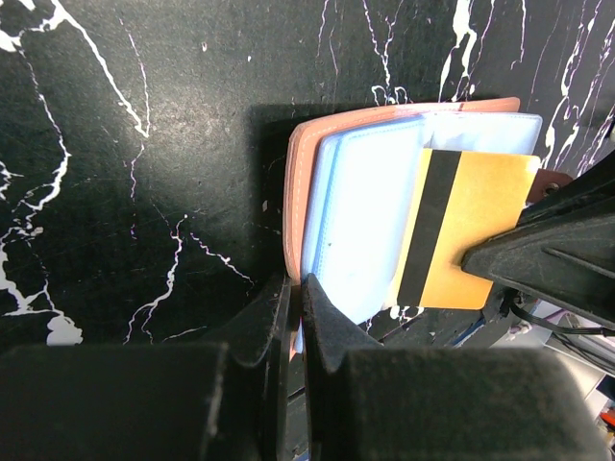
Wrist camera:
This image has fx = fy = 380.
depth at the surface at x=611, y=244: 16.6 centimetres
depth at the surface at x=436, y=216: 17.5 centimetres
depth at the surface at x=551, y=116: 25.0 centimetres
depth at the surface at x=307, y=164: 11.9 centimetres
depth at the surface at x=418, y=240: 18.1 centimetres
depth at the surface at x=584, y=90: 26.8 centimetres
